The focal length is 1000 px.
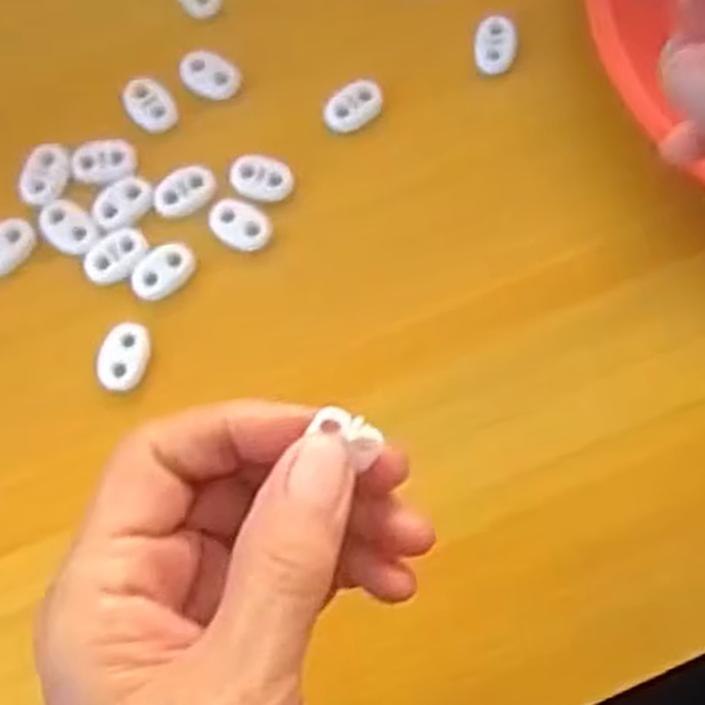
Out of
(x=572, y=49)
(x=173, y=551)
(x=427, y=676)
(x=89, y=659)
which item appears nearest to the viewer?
(x=89, y=659)

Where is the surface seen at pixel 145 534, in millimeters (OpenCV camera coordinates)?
(-48, 42, 241)

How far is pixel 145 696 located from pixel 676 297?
0.697ft

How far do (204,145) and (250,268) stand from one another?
0.158 ft

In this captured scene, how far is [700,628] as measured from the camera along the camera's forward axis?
0.33 metres

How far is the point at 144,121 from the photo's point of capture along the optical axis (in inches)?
14.18

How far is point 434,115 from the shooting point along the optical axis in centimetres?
36.4

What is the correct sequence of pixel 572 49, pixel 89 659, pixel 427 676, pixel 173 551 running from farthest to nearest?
pixel 572 49 → pixel 427 676 → pixel 173 551 → pixel 89 659

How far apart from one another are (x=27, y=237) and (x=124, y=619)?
17.0cm

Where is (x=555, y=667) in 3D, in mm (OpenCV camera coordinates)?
(66, 102, 329)

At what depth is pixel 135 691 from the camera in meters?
0.22

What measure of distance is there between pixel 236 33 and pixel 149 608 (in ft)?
0.72

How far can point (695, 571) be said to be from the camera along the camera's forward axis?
1.077 feet

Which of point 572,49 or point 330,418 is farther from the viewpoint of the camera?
point 572,49

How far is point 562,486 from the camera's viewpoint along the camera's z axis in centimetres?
33.6

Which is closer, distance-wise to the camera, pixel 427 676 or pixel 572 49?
pixel 427 676

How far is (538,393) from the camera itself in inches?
13.39

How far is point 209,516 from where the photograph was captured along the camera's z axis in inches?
10.26

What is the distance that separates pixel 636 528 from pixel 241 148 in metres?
0.19

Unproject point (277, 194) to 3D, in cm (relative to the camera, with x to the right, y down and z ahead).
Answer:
(-2.7, -5.6, 35.4)

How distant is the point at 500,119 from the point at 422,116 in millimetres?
29

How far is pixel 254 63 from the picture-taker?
36.4 cm

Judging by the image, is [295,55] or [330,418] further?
[295,55]
